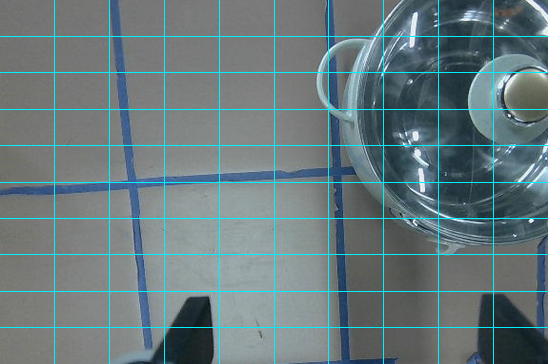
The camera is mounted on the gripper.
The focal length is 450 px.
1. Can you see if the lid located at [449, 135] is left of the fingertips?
no
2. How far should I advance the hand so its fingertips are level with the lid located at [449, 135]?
295 millimeters
